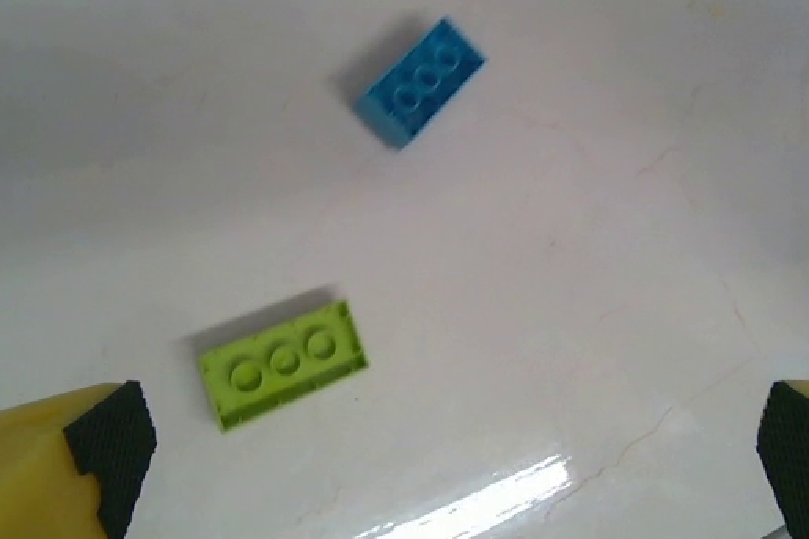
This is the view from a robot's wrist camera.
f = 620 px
> Reading the image from its left edge, does the green brick at column 263, row 371 come later than the blue brick at column 428, row 77? Return JSON.
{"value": "no"}
> Which side of the blue brick at column 428, row 77, left or right, should a spoon go if it must sit between the blue brick at column 428, row 77 and the green brick at column 263, row 371 in the picture? Return JSON.
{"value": "left"}
